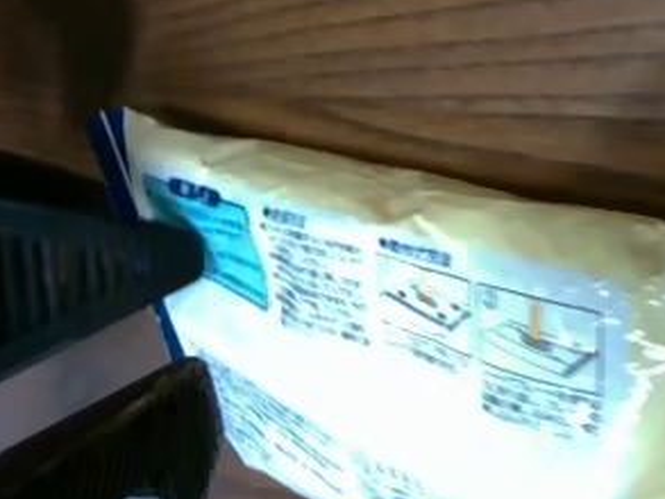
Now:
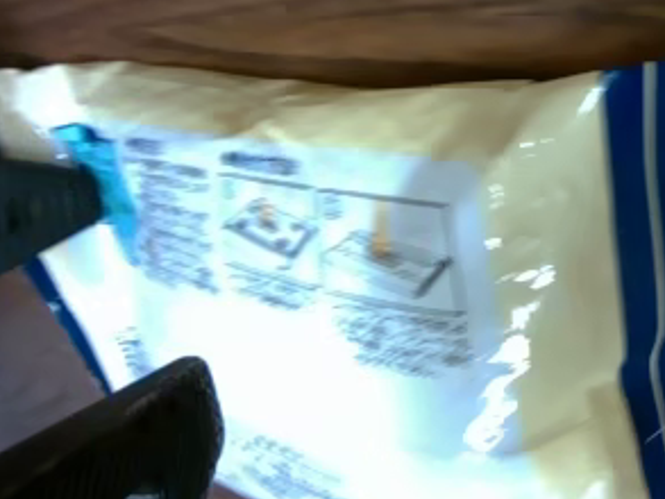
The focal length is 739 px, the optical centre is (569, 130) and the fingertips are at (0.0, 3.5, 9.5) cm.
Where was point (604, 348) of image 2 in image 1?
out of view
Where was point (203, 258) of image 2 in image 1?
[355, 315]
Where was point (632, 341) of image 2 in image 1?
out of view
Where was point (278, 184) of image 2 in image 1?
[436, 272]
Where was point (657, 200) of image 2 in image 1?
out of view
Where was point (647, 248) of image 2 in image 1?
out of view
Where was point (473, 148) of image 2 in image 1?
[624, 273]
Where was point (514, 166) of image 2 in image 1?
[658, 292]
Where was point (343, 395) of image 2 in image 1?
[477, 440]
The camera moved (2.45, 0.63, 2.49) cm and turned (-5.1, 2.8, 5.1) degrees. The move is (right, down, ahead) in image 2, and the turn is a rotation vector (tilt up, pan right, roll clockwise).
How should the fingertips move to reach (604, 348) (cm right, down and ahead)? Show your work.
Match in image 1: out of view, so can't triangulate
Depth by eye ~ 13.4 cm
Right of the camera = (x - centre x) * depth / focal length = (604 - 569) * 13.4 / 739 = 0.6 cm
Down from the camera = (y - centre y) * depth / focal length = (348 - 130) * 13.4 / 739 = 4.0 cm
From the fingertips = (right, down, depth) - fingertips = (0.6, 4.0, 13.4) - (0.0, 3.5, 9.5) = (0.6, 0.5, 3.9) cm
If I closed now, would that point be between the fingertips? no
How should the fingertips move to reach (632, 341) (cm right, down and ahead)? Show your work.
Match in image 1: out of view, so can't triangulate
Depth by eye ~ 13.6 cm
Right of the camera = (x - centre x) * depth / focal length = (632 - 569) * 13.6 / 739 = 1.2 cm
Down from the camera = (y - centre y) * depth / focal length = (341 - 130) * 13.6 / 739 = 3.9 cm
From the fingertips = (right, down, depth) - fingertips = (1.2, 3.9, 13.6) - (0.0, 3.5, 9.5) = (1.2, 0.4, 4.1) cm
If I closed now, would that point be between the fingertips? no
